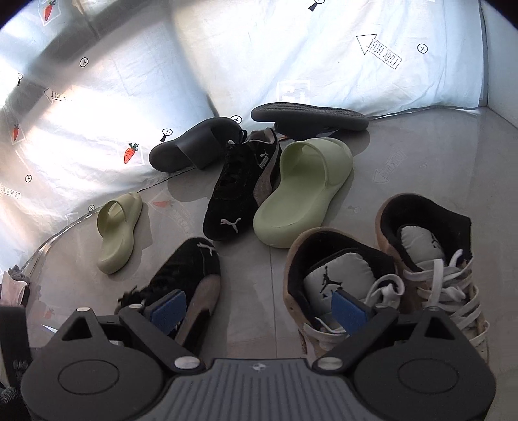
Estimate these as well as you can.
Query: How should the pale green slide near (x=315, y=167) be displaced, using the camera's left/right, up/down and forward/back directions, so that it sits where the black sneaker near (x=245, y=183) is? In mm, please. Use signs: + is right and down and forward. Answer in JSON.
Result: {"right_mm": -114, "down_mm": 28, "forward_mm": 3}
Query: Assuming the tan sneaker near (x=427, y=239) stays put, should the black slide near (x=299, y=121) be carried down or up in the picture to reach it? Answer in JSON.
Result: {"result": "down"}
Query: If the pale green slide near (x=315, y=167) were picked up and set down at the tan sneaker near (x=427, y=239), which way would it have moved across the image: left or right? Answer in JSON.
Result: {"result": "right"}
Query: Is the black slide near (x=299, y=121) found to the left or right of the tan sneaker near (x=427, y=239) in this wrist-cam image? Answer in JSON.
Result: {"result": "left"}
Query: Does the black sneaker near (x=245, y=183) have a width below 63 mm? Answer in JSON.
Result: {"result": false}
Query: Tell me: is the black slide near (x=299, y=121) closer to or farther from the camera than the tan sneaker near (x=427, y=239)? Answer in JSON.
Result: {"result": "farther"}
